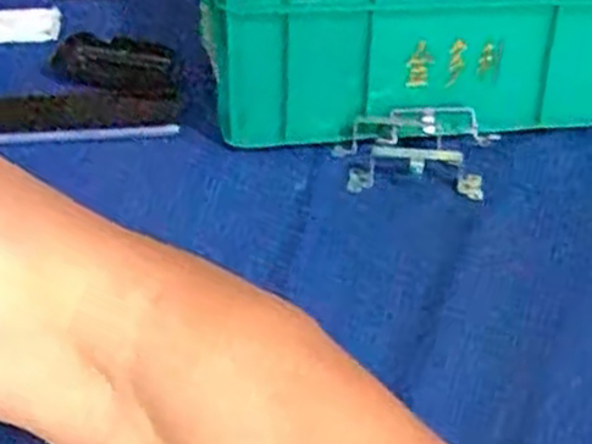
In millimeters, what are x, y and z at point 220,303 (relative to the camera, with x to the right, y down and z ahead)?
(-24, 26, 304)

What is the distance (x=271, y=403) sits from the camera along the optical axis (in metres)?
0.281

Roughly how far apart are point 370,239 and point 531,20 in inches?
9.01

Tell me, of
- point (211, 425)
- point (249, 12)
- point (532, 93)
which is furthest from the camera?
point (532, 93)

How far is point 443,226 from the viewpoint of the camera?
0.739m

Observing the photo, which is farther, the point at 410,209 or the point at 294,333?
the point at 410,209

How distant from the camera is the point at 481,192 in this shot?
28.38 inches

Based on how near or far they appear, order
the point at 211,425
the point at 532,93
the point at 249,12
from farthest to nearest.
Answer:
the point at 532,93 > the point at 249,12 > the point at 211,425

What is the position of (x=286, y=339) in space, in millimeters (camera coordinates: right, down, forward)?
(-3, 37, 297)

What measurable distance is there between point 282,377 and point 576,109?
585mm

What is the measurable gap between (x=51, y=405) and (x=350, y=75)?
0.507 m

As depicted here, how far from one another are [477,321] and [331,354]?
48.2 centimetres

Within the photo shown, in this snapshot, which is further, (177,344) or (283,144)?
(283,144)

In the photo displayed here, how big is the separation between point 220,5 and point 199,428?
1.608 ft

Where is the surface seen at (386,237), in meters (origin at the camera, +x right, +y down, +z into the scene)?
(0.076, 0.013, 0.767)

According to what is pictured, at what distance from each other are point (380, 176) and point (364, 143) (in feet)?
0.133

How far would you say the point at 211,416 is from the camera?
0.939 ft

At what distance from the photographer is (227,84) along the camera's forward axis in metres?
0.742

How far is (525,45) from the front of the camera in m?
0.752

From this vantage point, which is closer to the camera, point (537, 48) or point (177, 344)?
point (177, 344)

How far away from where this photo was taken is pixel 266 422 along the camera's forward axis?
0.280 metres

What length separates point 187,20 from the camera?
1346 millimetres

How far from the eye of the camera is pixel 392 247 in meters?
0.770
